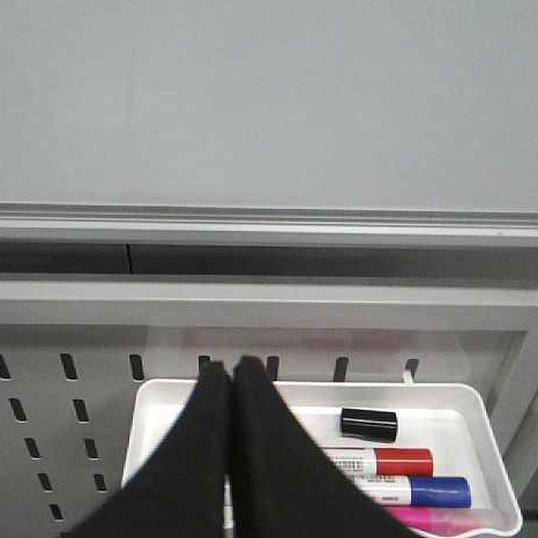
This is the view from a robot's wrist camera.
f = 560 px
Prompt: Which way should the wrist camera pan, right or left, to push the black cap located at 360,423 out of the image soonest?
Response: left

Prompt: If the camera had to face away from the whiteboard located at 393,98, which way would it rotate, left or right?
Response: left

